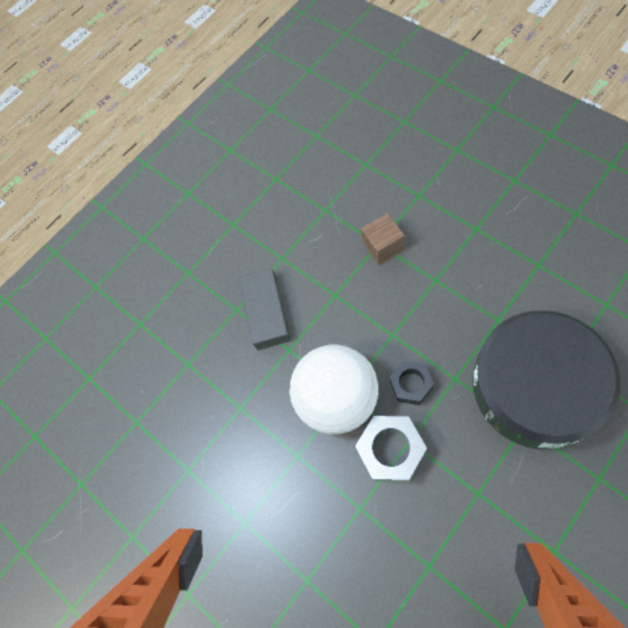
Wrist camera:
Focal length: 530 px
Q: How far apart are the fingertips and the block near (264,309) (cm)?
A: approx. 25.3 cm
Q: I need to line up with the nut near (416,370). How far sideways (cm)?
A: right: 3.7 cm
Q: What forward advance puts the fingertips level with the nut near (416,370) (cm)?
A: approx. 21.4 cm
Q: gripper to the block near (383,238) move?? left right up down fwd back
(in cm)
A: right: 1.6 cm, up: 6.7 cm, forward: 25.9 cm
